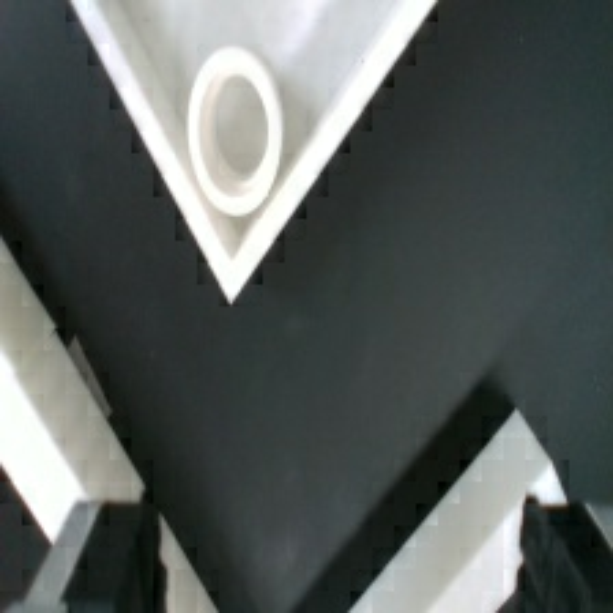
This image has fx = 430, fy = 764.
hey which is further back, the surface at (428, 526) or the surface at (373, 53) -> the surface at (428, 526)
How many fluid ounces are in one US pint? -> 16 US fluid ounces
What is the depth value of the surface at (455, 181)? -> 186 mm
The surface at (589, 108): more than 77 mm from the lens or not? -> yes
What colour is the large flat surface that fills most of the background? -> Dark grey, nearly black
From the camera, how far is the spot at (233, 132)? -> 177 mm
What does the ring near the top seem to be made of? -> Probably plastic
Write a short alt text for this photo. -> White ring in the corner of a white tray
